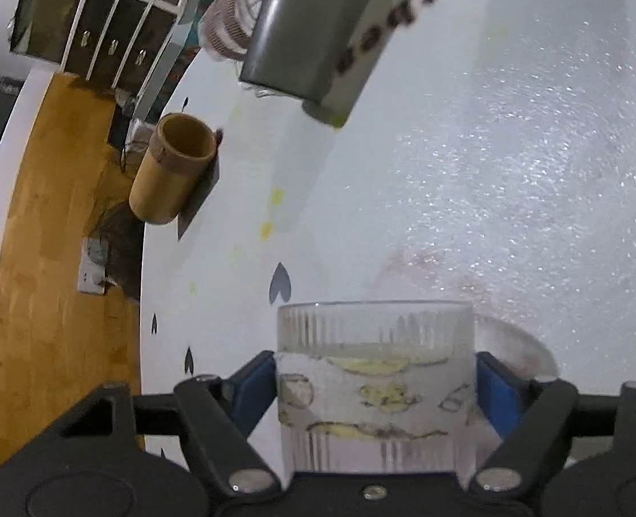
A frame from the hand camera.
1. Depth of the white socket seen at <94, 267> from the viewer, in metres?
~1.14 metres
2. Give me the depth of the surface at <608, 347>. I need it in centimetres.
~11 centimetres
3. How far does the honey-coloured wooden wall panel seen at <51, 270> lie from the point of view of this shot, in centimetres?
~106 centimetres
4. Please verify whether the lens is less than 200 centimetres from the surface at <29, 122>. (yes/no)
yes
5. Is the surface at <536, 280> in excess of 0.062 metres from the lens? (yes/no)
yes
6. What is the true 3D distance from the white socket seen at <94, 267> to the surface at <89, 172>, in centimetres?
~32 centimetres
